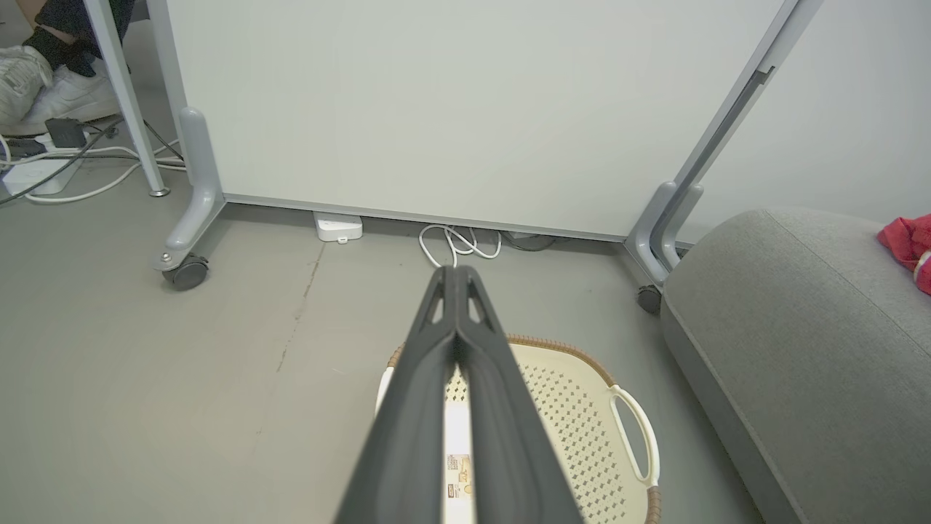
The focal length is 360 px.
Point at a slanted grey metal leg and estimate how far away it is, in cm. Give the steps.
Pixel: (208, 201)
Edges: (184, 261), (207, 129)
Size in the image = √((207 − 184)² + (261 − 129)²) = 134 px
Actual size ≈ 23.1 cm
Distance = focal length × actual size / size in the image = 360 × 23.1 / 134 = 62.1 cm
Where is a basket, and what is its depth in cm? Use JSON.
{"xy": [573, 388], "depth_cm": 48.2}
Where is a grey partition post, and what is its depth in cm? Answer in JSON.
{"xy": [651, 241], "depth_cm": 88.6}
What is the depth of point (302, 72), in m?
0.553
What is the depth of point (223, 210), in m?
0.756
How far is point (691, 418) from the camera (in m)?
0.599
